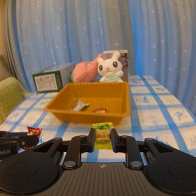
<question>Say the depth of the yellow wrapped candy at (103,135). (Unit: inches) Answer in JSON.</question>
<answer>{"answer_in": 5.2}</answer>
<question>distance from camera to the wrapper at (80,105)? (Unit: inches) Answer in JSON.</question>
<answer>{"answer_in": 16.6}</answer>
<question>what is distance of the tray at (54,105) to the camera
(Unit: inches) Answer in JSON.</question>
<answer>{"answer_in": 15.6}</answer>
